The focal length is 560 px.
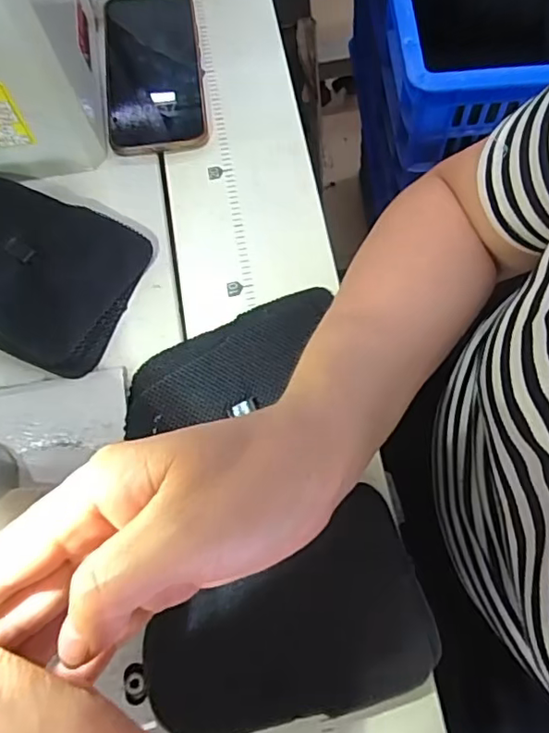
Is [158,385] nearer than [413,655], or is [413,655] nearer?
[413,655]

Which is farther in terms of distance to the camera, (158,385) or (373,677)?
(158,385)

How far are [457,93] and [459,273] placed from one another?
0.293 metres

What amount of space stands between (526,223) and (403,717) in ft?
0.905

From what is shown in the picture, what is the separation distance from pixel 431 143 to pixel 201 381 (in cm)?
39.2

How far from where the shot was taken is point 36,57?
0.319 m

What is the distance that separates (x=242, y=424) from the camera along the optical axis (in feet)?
0.677

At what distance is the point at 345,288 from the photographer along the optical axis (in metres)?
0.288

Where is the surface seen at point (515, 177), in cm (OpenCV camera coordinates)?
(12.6, -10.0, 26.8)

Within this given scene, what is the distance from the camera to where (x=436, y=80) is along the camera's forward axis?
476 millimetres

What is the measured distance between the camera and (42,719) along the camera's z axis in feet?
0.525

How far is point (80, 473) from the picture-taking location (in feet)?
0.643

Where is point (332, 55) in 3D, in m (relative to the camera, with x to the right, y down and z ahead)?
(0.133, -0.701, 1.148)

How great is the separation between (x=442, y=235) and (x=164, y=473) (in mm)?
204

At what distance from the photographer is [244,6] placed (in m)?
0.469

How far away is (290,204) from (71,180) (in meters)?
0.168

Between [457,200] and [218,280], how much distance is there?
180 millimetres

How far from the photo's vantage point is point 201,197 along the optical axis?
0.429 metres

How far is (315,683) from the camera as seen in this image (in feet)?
1.104

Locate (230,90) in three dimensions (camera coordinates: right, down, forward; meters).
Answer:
(-0.034, -0.232, 0.437)
